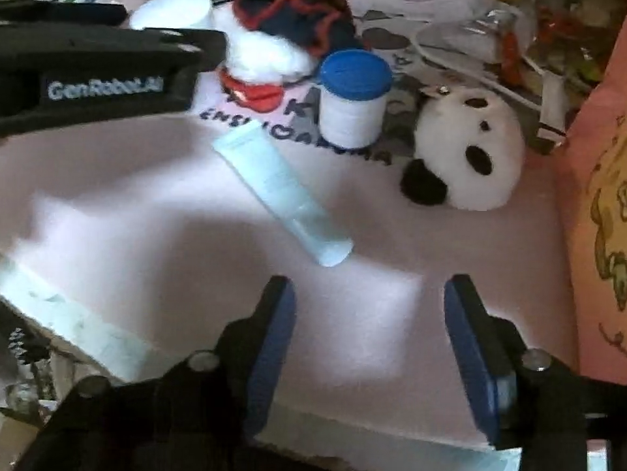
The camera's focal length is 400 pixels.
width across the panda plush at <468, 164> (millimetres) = 46
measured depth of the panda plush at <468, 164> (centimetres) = 15.1
